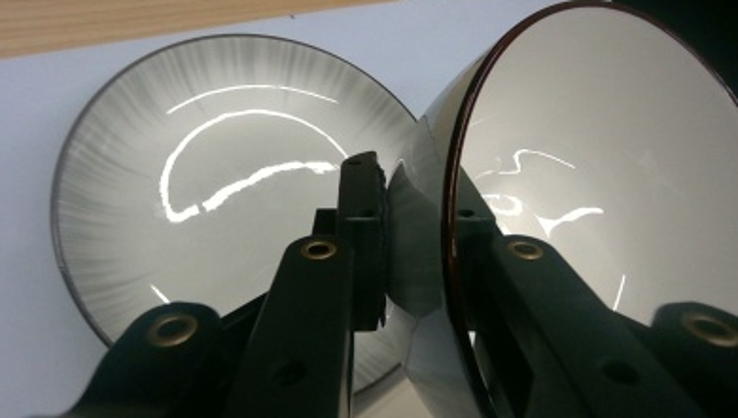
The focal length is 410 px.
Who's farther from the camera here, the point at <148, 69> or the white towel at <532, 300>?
No white towel visible.
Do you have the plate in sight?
Yes.
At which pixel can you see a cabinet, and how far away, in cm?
Not in this picture.
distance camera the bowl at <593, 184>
13.1 centimetres.
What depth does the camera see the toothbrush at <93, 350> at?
No toothbrush in this image.
